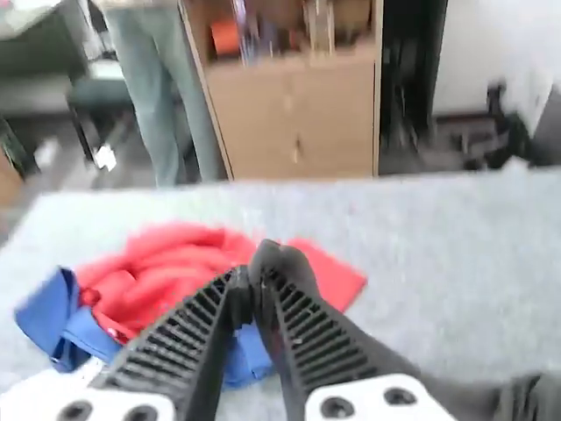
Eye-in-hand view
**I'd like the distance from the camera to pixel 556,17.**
131.7 centimeters, roughly.

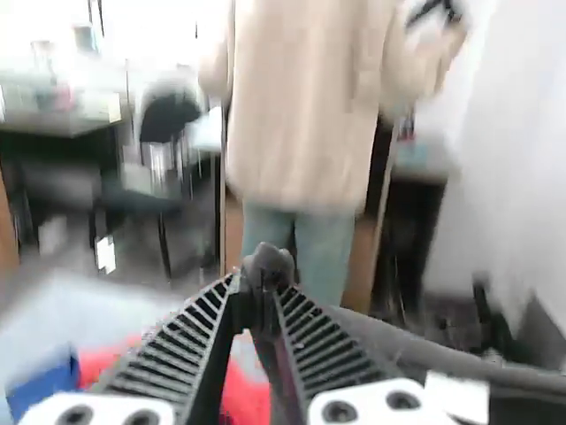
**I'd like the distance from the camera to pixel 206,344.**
9.3 centimeters, roughly.

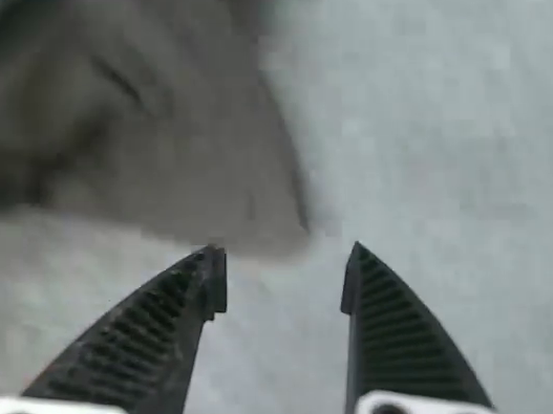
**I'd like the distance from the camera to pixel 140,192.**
19.6 centimeters, roughly.

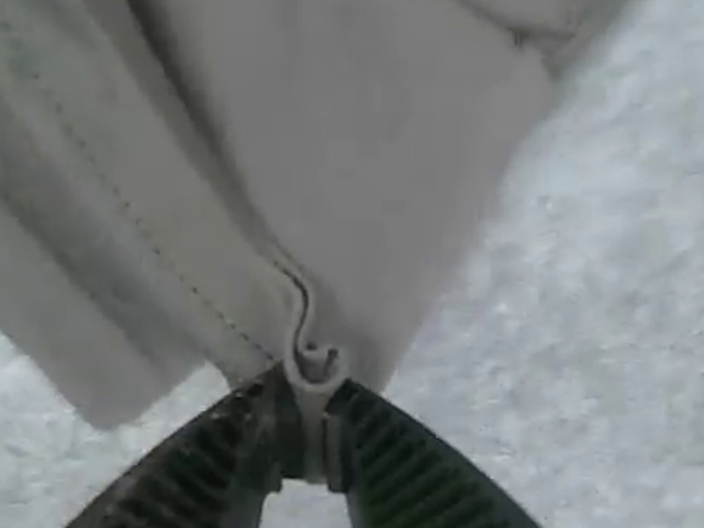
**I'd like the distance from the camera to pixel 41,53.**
12.9 centimeters, roughly.

